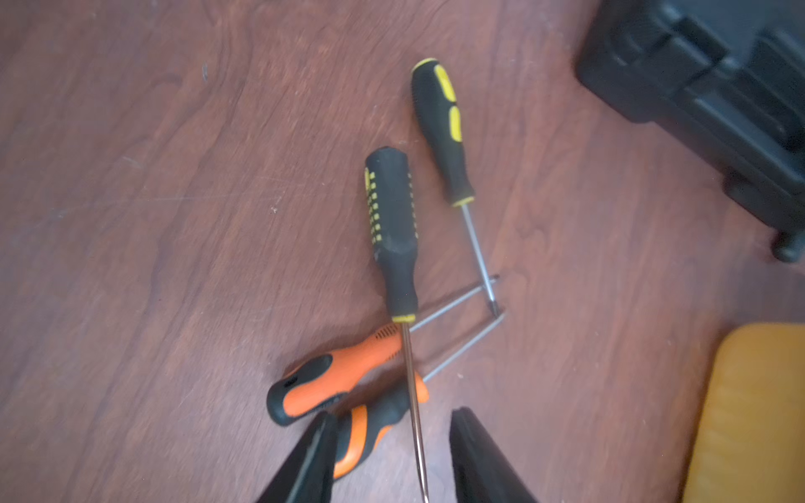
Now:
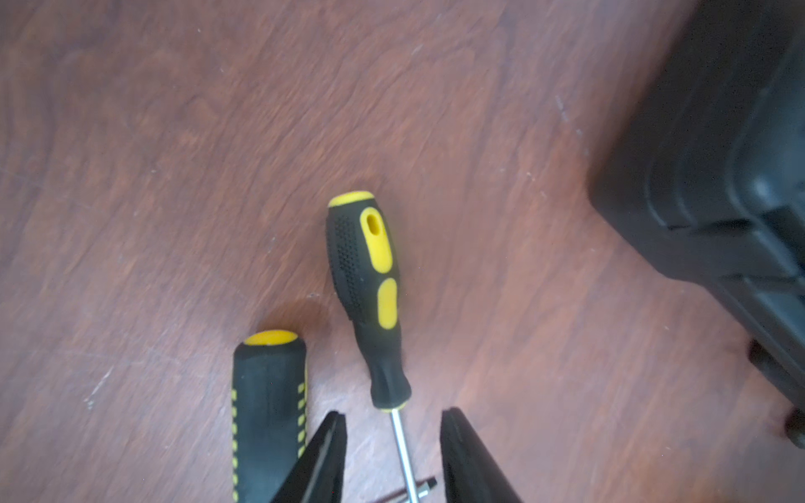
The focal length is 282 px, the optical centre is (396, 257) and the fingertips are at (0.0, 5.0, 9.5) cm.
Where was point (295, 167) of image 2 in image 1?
[384, 63]
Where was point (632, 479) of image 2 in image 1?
[650, 287]
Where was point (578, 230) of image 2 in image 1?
[571, 98]
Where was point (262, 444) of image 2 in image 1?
[393, 201]
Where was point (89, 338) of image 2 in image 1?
[273, 168]
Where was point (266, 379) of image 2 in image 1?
[391, 162]
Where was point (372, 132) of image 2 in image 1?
[428, 40]
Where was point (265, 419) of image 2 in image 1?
[393, 184]
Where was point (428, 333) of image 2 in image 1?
[479, 168]
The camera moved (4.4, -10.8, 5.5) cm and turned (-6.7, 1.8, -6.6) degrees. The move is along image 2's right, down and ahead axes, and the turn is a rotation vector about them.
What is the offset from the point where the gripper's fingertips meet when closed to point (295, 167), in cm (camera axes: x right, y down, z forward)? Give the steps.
In image 1: (384, 63)
Lens distortion: small, but non-square pixels can throw off triangulation
Depth by eye ≈ 11.8 cm
Right of the camera ≈ -4.2 cm
Down from the camera ≈ -3.5 cm
Offset = (right, down, depth) - fingertips = (-4.2, -3.5, 11.8) - (0.0, 5.0, 9.5) = (-4.2, -8.5, 2.3) cm
If I closed now, would that point be between the fingertips? no
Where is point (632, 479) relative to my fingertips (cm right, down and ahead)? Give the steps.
In image 1: (650, 287)
Lens distortion: small
Without the rotation = (650, 287) rotated by (6.7, -1.8, 6.6) degrees = (629, 281)
Disparity in y = 281 - 479 = -198 px
Pixels from centre = 281 - 257 = 24 px
Depth = (focal length × move down - pixels from centre × move ahead) / disparity = (282 × (-10.8) - 24 × 5.5) / (-198) = (-3045.6 - 132) / (-198) = -3177.6 / (-198) = 16.0 cm
Right of the camera ≈ 13.5 cm
Down from the camera ≈ 11.8 cm
Offset = (right, down, depth) - fingertips = (13.5, 11.8, 16.0) - (0.0, 5.0, 9.5) = (13.5, 6.8, 6.5) cm
If I closed now, would that point be between the fingertips? no
